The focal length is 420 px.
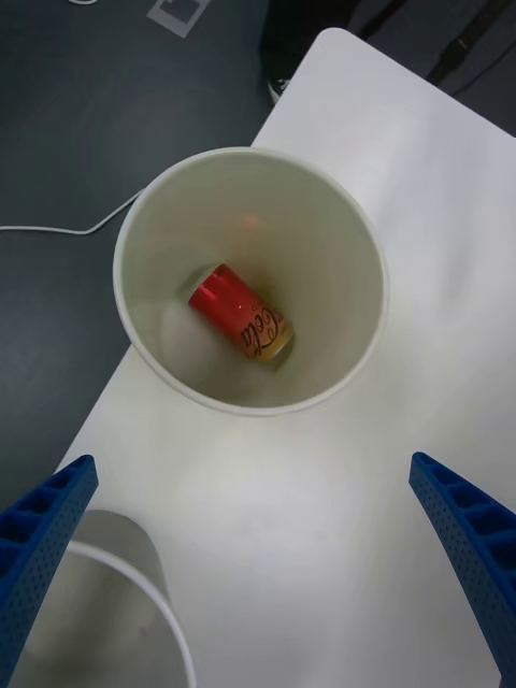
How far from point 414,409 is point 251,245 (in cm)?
32.3

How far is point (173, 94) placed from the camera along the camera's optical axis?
58.54 inches

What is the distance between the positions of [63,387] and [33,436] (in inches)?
6.20

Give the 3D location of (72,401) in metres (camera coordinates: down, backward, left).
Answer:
(0.161, -1.231, 0.538)

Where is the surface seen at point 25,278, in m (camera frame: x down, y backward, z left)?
(-0.201, -1.253, 0.690)

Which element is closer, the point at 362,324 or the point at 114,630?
the point at 362,324

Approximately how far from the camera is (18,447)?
3.848ft

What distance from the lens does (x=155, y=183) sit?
310 mm

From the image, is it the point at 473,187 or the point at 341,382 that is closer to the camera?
the point at 341,382

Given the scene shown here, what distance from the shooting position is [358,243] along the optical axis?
35.8cm

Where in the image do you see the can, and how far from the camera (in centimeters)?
(242, 316), 46.8 centimeters

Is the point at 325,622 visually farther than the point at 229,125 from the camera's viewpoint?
No

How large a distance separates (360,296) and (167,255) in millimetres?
191

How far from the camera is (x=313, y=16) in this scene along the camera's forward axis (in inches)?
52.74

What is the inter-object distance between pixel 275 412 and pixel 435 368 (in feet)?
1.293

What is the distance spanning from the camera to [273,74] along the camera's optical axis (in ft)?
5.009

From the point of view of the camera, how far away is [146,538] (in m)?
0.464

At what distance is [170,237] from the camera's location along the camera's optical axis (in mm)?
392
